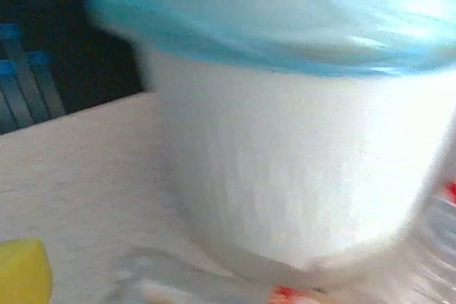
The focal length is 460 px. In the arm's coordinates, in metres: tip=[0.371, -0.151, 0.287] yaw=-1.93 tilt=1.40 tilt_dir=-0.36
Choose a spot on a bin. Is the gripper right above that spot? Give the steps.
Bin: at (319, 52)
Going straight down, the gripper lands: below the image
Gap right in the image ≈ 0.027 m
Gap up in the image ≈ 0.119 m
Image right, in the arm's axes = (cos(yaw), sin(yaw)) = (cos(-1.93), sin(-1.93)) = (-0.352, -0.936)
Image up, in the arm's axes = (-sin(yaw), cos(yaw)) = (0.936, -0.352)
Move = gap right · image right + gap up · image up = 0.027 · (-0.352, -0.936) + 0.119 · (0.936, -0.352) = (0.102, -0.067) m
Target = tip + move = (0.371, -0.151) + (0.102, -0.067) = (0.473, -0.218) m
Distance to move = √(0.102² + (-0.067)²) = 0.122 m
Lined up (within 0.02 m)? 0.122 ≥ 0.02, so no
